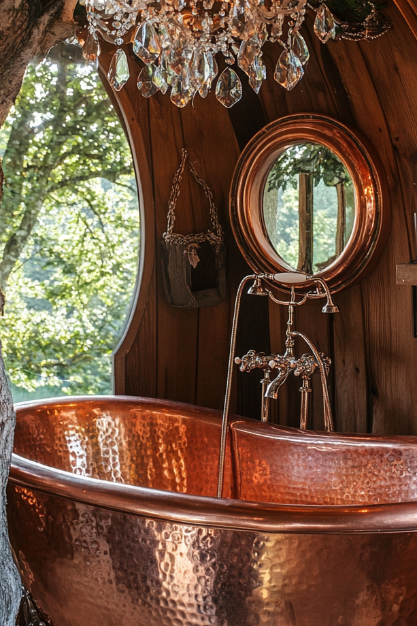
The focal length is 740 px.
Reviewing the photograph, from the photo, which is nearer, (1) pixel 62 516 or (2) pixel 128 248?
(1) pixel 62 516

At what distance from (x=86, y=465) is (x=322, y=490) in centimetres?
91

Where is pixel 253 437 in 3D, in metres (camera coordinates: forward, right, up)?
(2.65, 0.16, -0.44)

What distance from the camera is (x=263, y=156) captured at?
114 inches

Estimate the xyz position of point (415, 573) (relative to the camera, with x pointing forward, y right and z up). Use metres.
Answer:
(1.83, 0.51, -0.63)

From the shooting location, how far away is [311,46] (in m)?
2.73

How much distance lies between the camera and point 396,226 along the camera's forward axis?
2655mm

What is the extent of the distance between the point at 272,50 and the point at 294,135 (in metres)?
0.37

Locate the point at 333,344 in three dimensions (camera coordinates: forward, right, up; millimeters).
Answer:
(2867, 488, -122)

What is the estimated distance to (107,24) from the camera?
10.1 feet

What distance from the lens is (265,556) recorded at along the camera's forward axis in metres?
1.82

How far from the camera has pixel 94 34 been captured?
209 cm

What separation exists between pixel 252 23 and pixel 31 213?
3.14 m

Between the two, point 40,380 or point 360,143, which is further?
point 40,380

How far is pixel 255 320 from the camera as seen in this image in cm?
306

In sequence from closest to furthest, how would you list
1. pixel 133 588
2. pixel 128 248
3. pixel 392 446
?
pixel 133 588 → pixel 392 446 → pixel 128 248

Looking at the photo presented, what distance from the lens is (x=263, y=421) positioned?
2704 mm

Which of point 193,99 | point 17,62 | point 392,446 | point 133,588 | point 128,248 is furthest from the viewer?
point 128,248

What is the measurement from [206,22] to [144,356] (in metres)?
1.48

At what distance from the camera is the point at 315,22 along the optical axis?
212cm

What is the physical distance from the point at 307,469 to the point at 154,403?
2.19 feet

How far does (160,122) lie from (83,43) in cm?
94

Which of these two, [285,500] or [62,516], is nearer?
[62,516]
